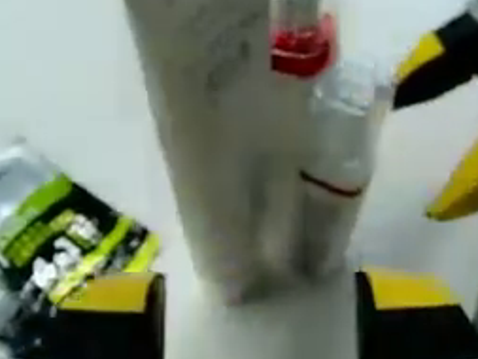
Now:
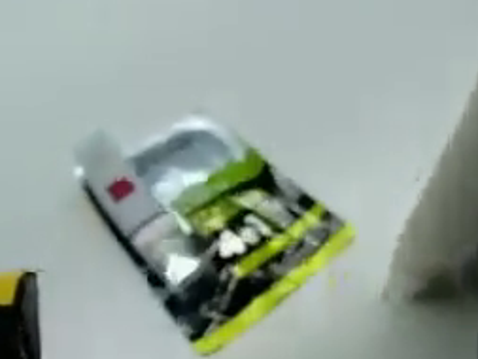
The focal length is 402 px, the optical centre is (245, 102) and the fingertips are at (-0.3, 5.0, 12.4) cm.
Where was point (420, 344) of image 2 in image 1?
[248, 349]
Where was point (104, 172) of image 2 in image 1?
out of view
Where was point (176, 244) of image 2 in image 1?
out of view
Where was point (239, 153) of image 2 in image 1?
[47, 178]
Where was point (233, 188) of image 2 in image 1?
[43, 213]
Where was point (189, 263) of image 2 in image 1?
[5, 298]
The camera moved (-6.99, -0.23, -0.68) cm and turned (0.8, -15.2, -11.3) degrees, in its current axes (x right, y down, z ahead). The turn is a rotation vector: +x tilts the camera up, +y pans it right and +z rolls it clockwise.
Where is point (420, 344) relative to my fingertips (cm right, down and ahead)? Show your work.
In image 1: (248, 349)
Lens distortion: too large to triangulate
Estimated depth ≈ 17.3 cm
Right of the camera ≈ 9.4 cm
Down from the camera ≈ 13.0 cm
From the fingertips = (right, down, depth) − fingertips = (9.4, 13.0, 17.3) − (-0.3, 5.0, 12.4) = (9.7, 8.0, 4.9) cm
Between the fingers? no
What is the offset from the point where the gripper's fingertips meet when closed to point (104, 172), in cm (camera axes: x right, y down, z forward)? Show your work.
In image 1: out of view, so can't triangulate
Estimated depth ≈ 23.4 cm
Right of the camera ≈ -8.7 cm
Down from the camera ≈ 4.3 cm
From the fingertips = (right, down, depth) − fingertips = (-8.7, 4.3, 23.4) − (-0.3, 5.0, 12.4) = (-8.4, -0.7, 11.0) cm
Between the fingers? no
